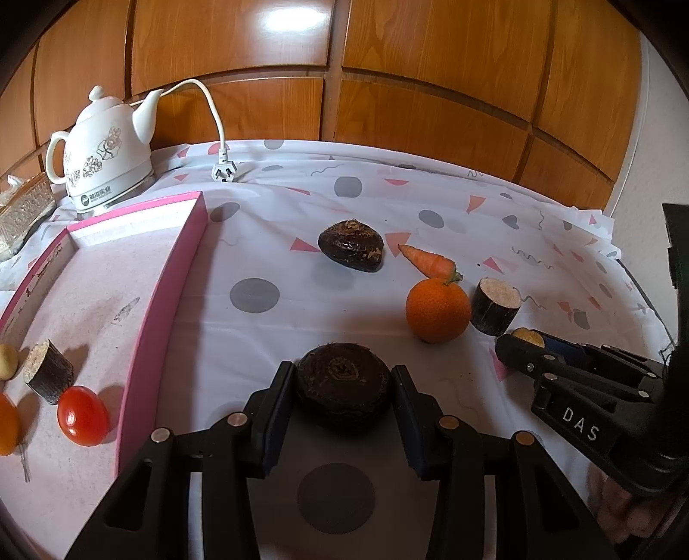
Question: Suppose the camera sits at the origin with axes x forward, y left, z up. Where, in cm, is the dark round root?
Answer: (10.3, -0.1, -3.5)

